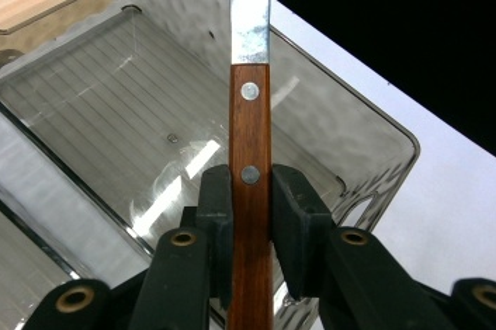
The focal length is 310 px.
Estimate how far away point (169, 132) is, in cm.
24.0
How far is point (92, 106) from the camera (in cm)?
23.8
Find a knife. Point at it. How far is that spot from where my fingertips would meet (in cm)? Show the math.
Where the fingertips would meet: at (250, 188), depth ~ 11.4 cm
Knife: at (250, 165), depth ~ 8.9 cm
Ahead = object depth - fingertip depth = 8.9 - 11.4 = -2.5 cm
Right of the fingertips ~ -0.2 cm
Down from the fingertips ~ -0.9 cm
Total distance = sqrt(ahead**2 + right**2 + down**2) = sqrt((-2.5)**2 + (-0.2)**2 + (-0.9)**2) = 2.7 cm
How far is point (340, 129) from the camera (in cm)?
21.7
